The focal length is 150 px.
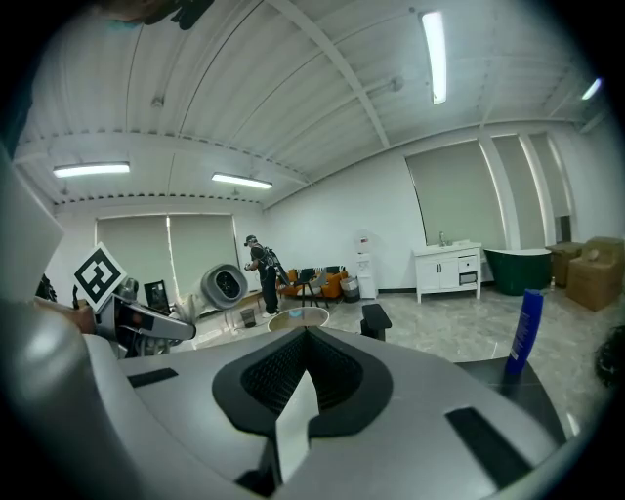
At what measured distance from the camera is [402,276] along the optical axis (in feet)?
7.601

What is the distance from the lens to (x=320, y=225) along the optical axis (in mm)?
3189

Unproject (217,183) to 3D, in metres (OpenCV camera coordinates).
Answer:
(-1.864, -1.418, 2.511)

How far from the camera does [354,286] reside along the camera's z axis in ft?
8.049

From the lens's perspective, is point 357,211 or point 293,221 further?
point 293,221

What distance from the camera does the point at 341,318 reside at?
198.5 cm

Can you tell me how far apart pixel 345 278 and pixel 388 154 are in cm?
247.1

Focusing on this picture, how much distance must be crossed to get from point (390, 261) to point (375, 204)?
3.454ft

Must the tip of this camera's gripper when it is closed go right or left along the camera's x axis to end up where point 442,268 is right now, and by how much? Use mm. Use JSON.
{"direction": "right", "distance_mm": 1811}

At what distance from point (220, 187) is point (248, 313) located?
259.6 centimetres

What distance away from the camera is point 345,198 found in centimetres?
279.6

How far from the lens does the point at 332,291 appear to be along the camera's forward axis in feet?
8.263

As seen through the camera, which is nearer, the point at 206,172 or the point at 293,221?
the point at 206,172

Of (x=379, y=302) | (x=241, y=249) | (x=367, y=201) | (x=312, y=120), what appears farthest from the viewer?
(x=241, y=249)

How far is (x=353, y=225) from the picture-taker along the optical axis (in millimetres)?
2776

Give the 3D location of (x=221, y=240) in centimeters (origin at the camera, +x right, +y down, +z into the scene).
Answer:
(-222.1, -32.7, 335.2)

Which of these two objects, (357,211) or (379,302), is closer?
(379,302)

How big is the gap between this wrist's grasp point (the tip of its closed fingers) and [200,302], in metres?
0.195

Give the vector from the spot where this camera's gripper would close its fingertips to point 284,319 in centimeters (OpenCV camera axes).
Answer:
(-25.8, 62.7, 132.9)

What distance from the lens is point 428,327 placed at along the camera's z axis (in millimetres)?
1246

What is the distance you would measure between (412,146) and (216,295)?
10.613 ft

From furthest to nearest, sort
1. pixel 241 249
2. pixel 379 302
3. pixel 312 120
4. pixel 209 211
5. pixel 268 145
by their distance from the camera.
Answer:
1. pixel 241 249
2. pixel 209 211
3. pixel 379 302
4. pixel 268 145
5. pixel 312 120

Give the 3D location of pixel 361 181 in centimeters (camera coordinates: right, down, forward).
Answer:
(97.7, -138.3, 256.2)

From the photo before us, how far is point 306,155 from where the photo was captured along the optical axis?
7.665 ft

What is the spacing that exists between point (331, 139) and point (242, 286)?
2.591m

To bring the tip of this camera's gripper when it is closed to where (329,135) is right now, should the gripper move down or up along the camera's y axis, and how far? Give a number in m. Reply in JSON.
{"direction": "up", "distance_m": 1.856}

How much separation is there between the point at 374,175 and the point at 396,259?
62.16 inches
